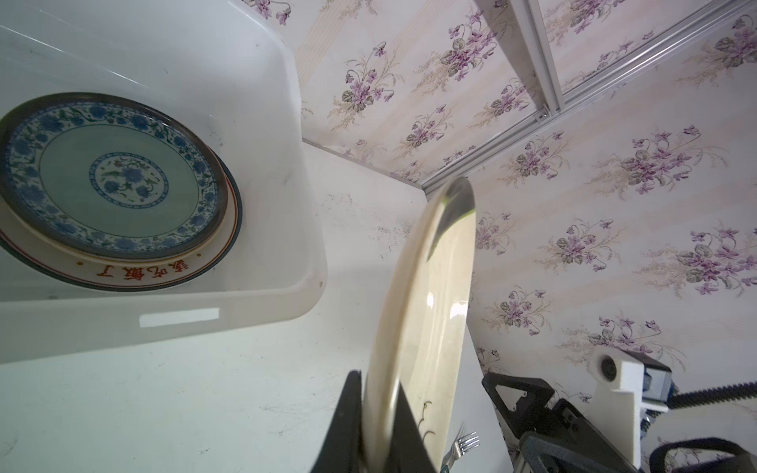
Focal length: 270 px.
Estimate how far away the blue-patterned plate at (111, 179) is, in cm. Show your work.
True size: about 14.5 cm
Edge pixels: (109, 258), (116, 96)
Size in pixels = sqrt((116 - 109)^2 + (258 - 96)^2) = 162 px
Distance from the camera = focal length * true size / size in pixels = 270 * 14.5 / 162 = 24.2 cm
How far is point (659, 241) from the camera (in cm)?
56.4
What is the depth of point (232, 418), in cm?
26.6
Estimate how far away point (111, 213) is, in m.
0.223
